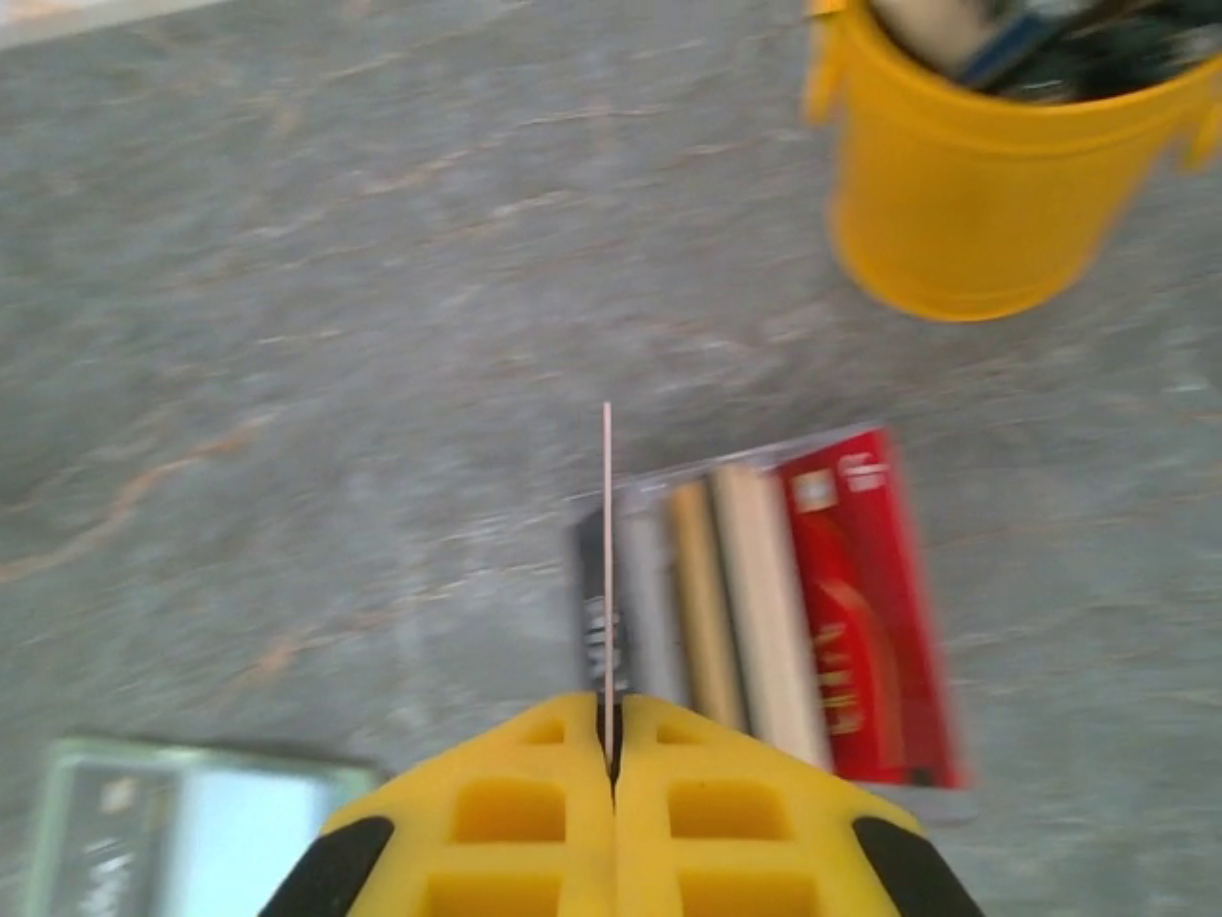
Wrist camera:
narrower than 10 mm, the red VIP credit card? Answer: no
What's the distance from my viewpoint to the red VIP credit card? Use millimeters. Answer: 202 mm
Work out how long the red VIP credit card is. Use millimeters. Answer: 90 mm
